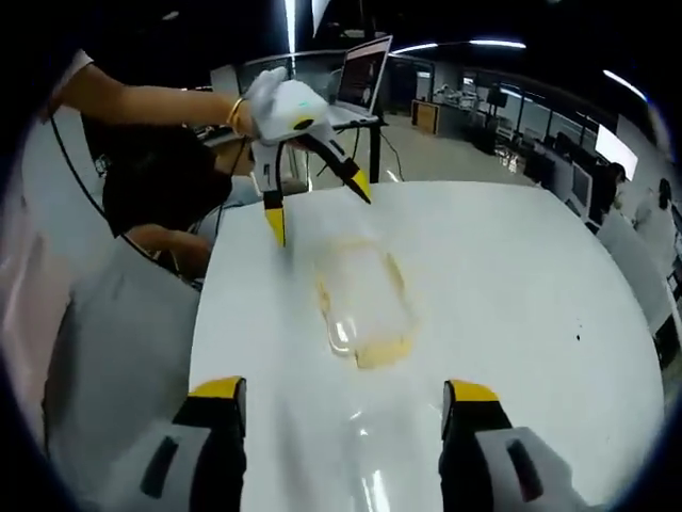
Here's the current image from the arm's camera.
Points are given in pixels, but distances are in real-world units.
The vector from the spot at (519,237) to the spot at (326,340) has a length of 45.1cm.
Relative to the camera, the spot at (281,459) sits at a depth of 16.0cm.
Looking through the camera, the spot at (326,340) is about 25.2cm away.
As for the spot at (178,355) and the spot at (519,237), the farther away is the spot at (519,237).
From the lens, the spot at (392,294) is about 29.1cm away.
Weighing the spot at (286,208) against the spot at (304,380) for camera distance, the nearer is the spot at (304,380).
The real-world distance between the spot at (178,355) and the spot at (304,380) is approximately 19.1cm.
